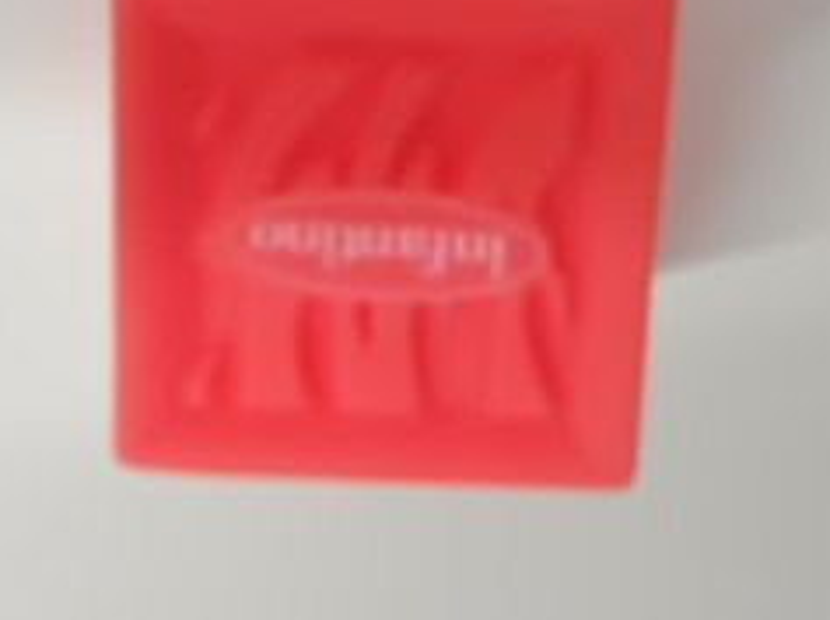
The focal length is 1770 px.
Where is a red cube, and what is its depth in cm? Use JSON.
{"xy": [393, 96], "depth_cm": 17.2}
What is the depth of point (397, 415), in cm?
18.1
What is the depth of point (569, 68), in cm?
17.1
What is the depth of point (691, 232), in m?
0.230
